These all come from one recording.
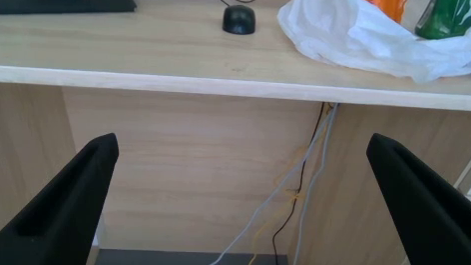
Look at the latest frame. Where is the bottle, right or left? Right.
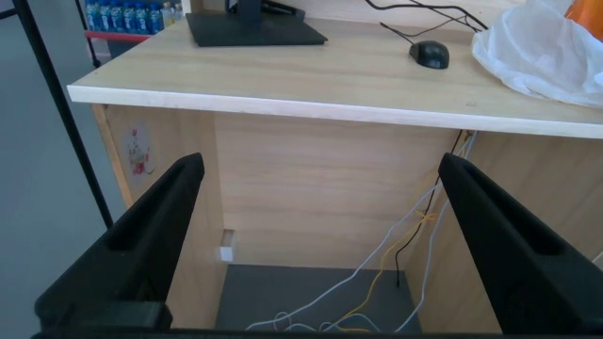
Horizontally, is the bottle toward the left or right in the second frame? Left.
